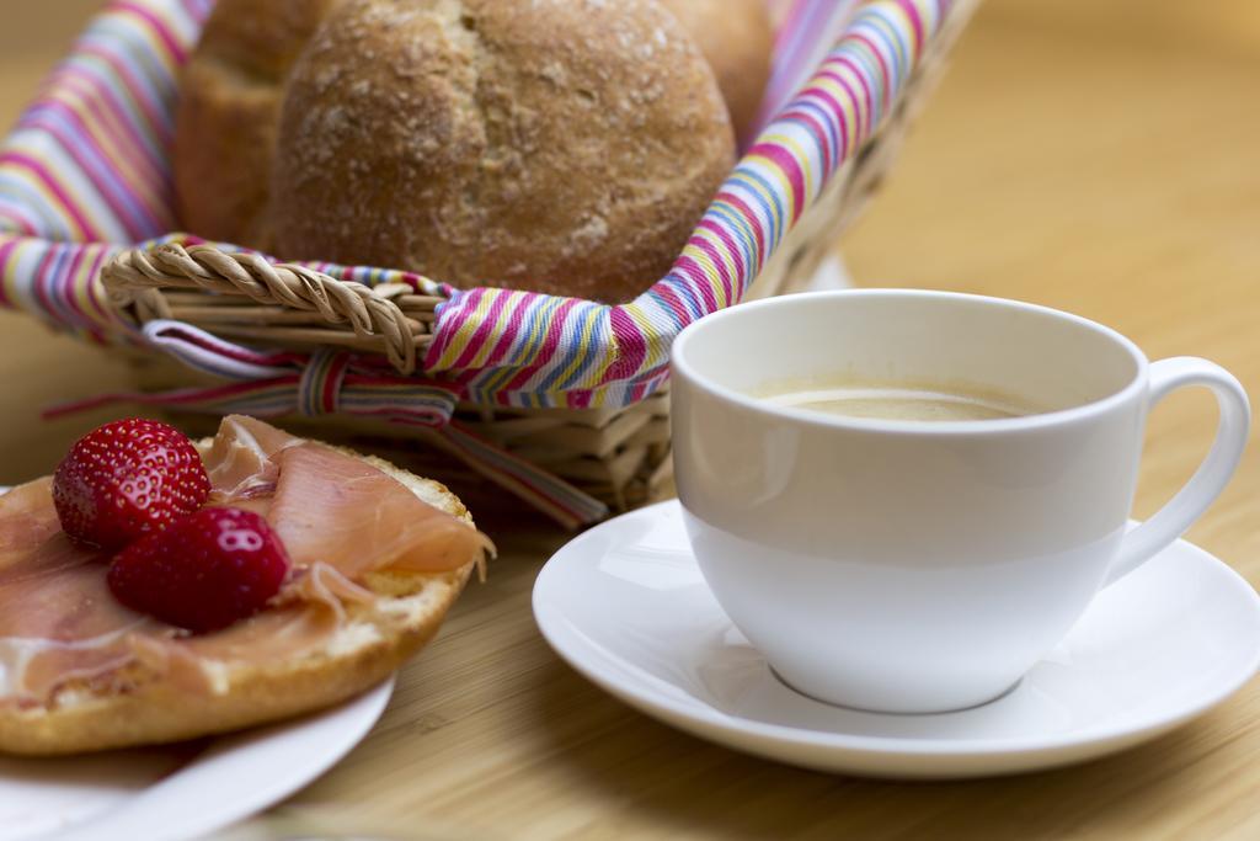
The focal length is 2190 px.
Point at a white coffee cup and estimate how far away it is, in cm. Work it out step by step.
Location: (924, 496)
Edge pixels: (682, 502), (1237, 462)
Span in the image = sqrt((1237 - 682)^2 + (502 - 462)^2) = 556 px
Actual span ≈ 10.2 cm
Depth = focal length * actual span / span in the image = 2190 * 10.2 / 556 = 40.2 cm
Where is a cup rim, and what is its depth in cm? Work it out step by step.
Location: (908, 427)
Edge pixels: (671, 360), (1143, 378)
Span in the image = sqrt((1143 - 671)^2 + (378 - 360)^2) = 472 px
Actual span ≈ 8.4 cm
Depth = focal length * actual span / span in the image = 2190 * 8.4 / 472 = 39.0 cm
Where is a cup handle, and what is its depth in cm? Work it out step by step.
Location: (1205, 473)
Edge pixels: (1106, 584), (1222, 370)
Span in the image = sqrt((1222 - 1106)^2 + (584 - 370)^2) = 243 px
Actual span ≈ 4.7 cm
Depth = focal length * actual span / span in the image = 2190 * 4.7 / 243 = 42.4 cm
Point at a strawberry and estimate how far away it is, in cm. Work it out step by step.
Location: (202, 569)
Edge pixels: (110, 586), (286, 554)
Span in the image = sqrt((286 - 110)^2 + (586 - 554)^2) = 179 px
Actual span ≈ 3.3 cm
Depth = focal length * actual span / span in the image = 2190 * 3.3 / 179 = 40.4 cm
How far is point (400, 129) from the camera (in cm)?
52.6
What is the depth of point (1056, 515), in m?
0.39
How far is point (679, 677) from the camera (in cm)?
42.5
